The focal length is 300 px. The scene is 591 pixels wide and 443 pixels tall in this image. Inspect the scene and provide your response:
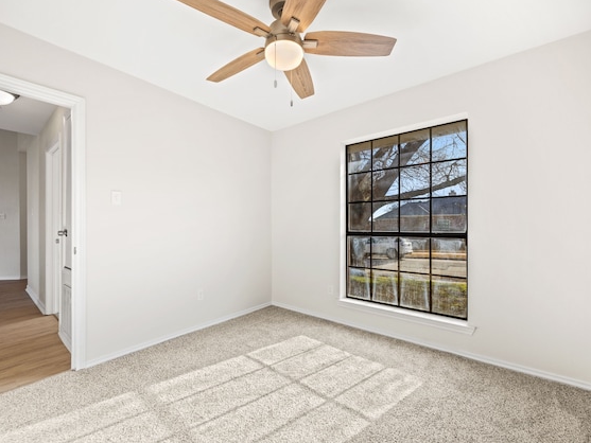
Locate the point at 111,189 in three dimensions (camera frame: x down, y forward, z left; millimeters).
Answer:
(-278, 2523, 1578)

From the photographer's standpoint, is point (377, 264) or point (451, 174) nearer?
point (451, 174)

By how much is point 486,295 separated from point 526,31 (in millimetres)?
1954

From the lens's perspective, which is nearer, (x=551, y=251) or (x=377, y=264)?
(x=551, y=251)

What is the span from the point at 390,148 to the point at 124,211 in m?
2.67

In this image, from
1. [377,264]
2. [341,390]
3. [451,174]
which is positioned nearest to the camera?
[341,390]

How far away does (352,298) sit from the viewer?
137 inches

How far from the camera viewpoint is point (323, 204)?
3588 millimetres

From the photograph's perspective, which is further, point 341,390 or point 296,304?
point 296,304

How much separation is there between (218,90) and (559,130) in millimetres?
2838

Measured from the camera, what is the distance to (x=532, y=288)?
231 cm

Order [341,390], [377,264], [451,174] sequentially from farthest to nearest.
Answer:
1. [377,264]
2. [451,174]
3. [341,390]

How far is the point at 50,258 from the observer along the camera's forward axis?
362cm

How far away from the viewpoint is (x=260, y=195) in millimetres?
3986

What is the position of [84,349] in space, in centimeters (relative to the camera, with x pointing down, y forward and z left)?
(102, 233, 168)

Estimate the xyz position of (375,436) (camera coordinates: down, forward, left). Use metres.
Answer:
(1.16, 1.63, -0.43)

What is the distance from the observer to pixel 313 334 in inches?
122

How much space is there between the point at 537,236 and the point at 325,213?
195cm

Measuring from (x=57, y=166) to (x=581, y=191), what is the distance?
517 cm

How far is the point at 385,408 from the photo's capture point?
6.15 feet

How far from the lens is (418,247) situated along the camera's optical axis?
2979mm

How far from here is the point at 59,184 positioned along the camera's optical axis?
10.7ft

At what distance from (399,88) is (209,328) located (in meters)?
3.14
